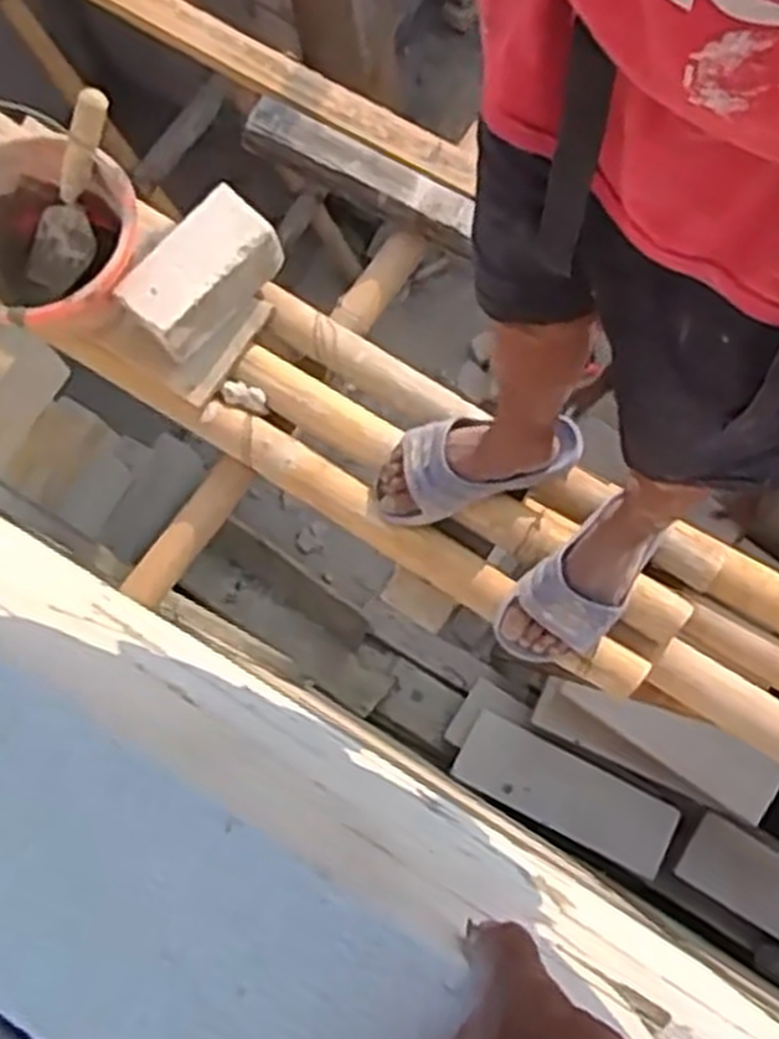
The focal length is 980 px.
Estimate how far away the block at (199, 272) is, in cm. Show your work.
Opposite edges: (146, 327), (262, 216)
Physical size ≈ 21.0 cm
Apparent size = sqrt((262 - 146)^2 + (327 - 216)^2) = 161 px
Distance = focal length * physical size / apparent size = 980 * 21.0 / 161 = 127.8 cm
